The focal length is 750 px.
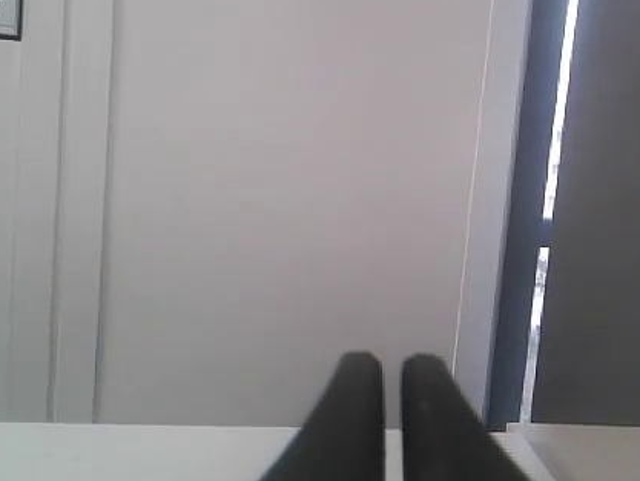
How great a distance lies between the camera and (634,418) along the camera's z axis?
103.9 centimetres

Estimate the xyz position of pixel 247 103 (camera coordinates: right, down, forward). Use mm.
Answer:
(-97, -185, 1027)

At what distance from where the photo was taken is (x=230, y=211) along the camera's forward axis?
1056 mm

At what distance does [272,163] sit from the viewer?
1044 millimetres

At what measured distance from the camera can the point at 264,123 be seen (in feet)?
3.39

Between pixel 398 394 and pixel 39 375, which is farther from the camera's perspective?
pixel 39 375

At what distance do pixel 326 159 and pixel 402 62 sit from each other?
16.9cm

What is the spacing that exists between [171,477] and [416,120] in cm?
58.8

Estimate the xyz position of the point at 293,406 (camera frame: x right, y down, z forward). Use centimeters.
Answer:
(-3.6, 23.8, 110.9)

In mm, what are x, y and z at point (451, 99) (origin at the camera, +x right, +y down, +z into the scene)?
(182, -196, 1029)

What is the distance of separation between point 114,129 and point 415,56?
0.41 metres

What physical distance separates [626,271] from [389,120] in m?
0.39

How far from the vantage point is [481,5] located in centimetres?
100.4

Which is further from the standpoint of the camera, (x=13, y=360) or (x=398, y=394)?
(x=13, y=360)

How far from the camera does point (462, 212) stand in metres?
1.06

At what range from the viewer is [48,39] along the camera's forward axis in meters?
1.01

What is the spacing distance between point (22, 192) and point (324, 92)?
1.384ft

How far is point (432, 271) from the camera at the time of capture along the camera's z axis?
108.0 cm

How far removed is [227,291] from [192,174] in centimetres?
17.0

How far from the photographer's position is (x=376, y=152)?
1.04m

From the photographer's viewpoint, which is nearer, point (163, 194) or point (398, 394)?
point (398, 394)
